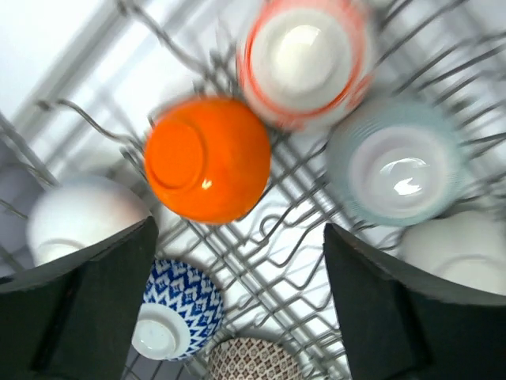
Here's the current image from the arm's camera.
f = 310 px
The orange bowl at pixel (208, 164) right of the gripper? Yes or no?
no
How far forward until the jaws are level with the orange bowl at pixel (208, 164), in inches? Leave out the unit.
3.1
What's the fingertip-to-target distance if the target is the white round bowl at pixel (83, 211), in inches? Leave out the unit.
7.3
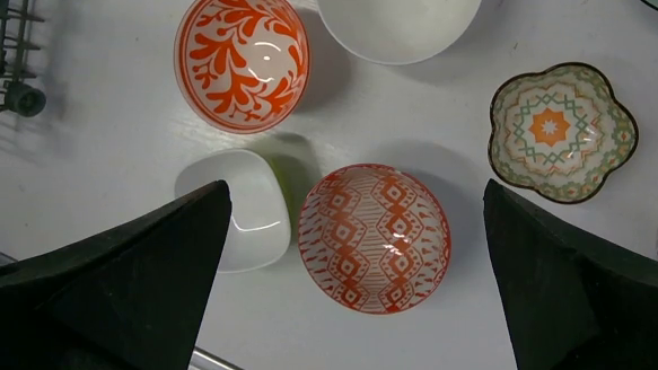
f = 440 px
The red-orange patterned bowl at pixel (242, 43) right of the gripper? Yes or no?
no
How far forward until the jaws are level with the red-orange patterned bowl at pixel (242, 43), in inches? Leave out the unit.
8.7
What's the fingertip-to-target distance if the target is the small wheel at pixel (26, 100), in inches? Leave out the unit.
16.8
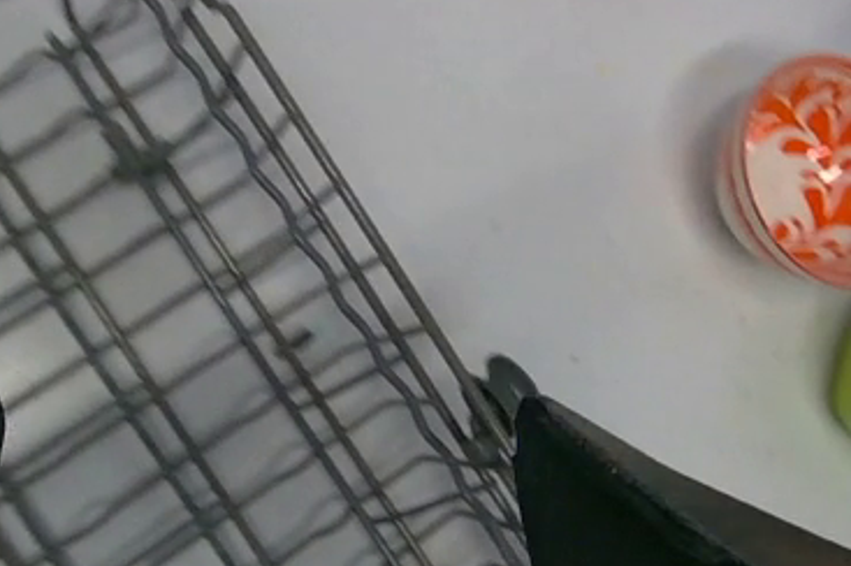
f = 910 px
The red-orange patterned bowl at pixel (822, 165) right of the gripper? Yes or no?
yes
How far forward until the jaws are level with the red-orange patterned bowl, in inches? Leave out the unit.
11.1
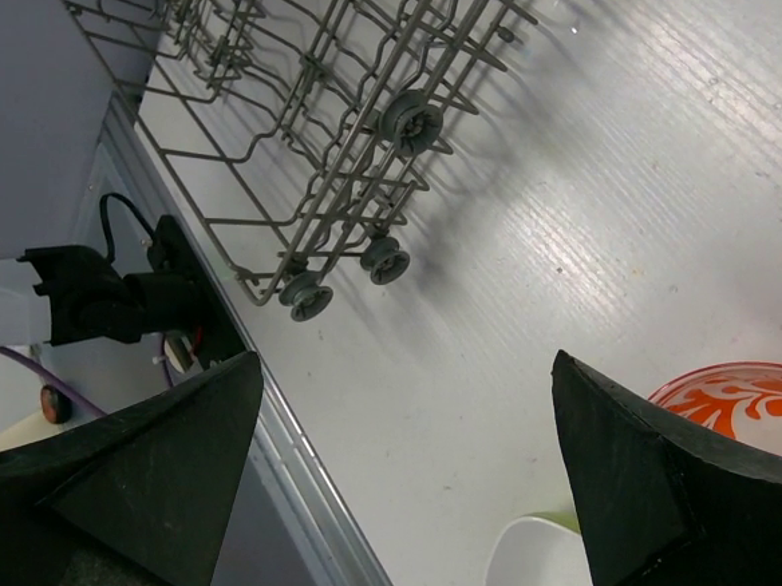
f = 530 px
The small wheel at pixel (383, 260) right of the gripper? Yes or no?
no
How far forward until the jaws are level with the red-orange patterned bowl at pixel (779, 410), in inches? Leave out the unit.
1.2
